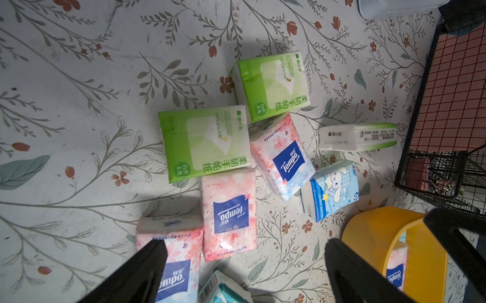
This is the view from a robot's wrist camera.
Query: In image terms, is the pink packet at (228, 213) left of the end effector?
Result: Yes.
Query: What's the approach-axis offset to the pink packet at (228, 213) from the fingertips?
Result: Still 49 mm.
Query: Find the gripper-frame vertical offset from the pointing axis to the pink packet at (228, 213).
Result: You'd move 26 mm down.
